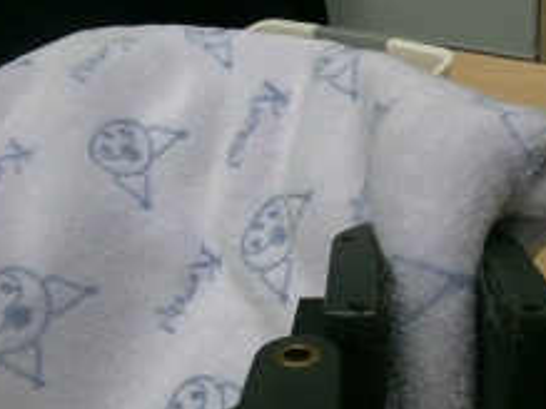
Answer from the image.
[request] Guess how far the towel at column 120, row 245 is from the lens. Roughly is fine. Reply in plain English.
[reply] 15 cm or so.
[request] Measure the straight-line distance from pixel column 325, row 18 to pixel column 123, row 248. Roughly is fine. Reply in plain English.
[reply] The distance is about 156 cm.
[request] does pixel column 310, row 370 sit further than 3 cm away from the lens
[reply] yes
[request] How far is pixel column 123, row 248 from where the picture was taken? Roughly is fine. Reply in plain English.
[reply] About 15 cm.
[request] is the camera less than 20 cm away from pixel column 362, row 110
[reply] yes
